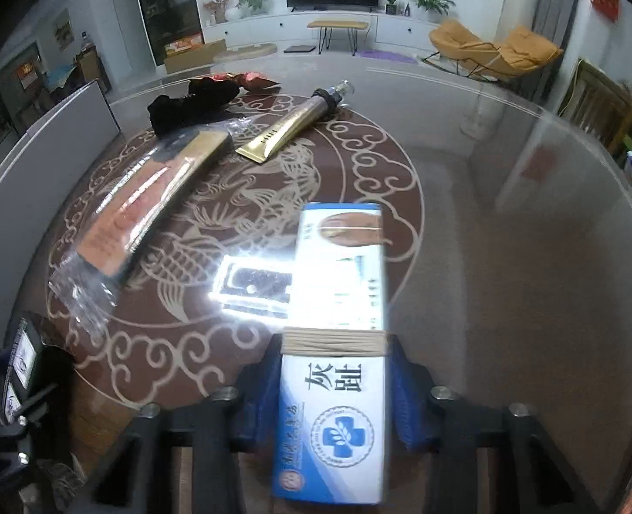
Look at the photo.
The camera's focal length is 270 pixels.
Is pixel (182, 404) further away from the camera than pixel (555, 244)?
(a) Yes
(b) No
(b)
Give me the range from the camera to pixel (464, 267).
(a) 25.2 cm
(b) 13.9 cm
(b)
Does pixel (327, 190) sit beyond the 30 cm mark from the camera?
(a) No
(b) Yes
(a)
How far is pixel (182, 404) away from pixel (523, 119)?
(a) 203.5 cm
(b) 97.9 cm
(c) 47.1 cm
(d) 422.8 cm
(c)
